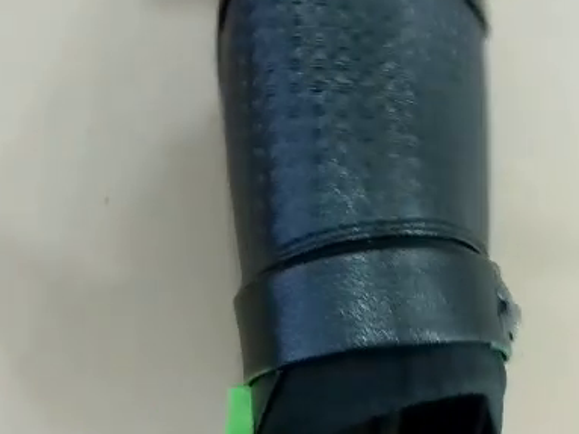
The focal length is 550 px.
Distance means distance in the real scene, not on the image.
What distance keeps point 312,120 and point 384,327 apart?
4.9 centimetres

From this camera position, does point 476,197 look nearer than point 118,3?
Yes

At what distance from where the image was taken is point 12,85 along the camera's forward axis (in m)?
0.172

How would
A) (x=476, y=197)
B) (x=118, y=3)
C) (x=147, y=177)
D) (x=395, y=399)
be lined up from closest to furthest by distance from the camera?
(x=395, y=399), (x=476, y=197), (x=118, y=3), (x=147, y=177)

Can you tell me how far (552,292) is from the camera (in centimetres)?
22.7

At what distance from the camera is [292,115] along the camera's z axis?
125 mm

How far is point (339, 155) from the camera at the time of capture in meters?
0.121

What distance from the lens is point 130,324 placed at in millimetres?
209

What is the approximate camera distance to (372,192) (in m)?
0.119

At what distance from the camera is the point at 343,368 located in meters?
0.107

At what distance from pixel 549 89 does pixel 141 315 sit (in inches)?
7.21

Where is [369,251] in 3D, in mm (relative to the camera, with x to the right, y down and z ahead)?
(17, 7, 113)

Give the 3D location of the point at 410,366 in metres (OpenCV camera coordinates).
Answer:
(0.025, 0.030, 0.106)

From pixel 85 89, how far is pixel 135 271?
0.070m

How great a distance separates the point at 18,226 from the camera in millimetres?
190

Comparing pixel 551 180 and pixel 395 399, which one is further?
pixel 551 180

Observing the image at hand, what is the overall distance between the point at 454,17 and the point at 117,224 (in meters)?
0.134

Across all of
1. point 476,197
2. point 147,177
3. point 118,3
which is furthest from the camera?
point 147,177

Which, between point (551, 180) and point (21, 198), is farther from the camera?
point (551, 180)

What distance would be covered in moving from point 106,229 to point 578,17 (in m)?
0.199

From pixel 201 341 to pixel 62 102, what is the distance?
10.8 centimetres

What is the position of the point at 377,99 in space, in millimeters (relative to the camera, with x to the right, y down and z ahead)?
(20, -27, 123)

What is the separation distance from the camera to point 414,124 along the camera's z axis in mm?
124
